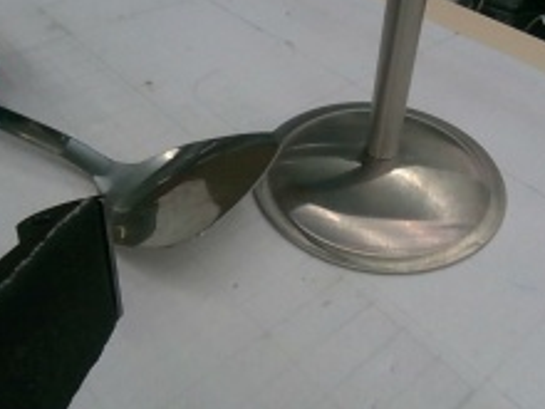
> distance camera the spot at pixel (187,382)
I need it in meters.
0.225 m
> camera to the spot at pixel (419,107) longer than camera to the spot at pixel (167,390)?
yes
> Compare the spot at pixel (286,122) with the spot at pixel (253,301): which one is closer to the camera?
the spot at pixel (253,301)
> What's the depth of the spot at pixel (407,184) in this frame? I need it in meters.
0.299 m
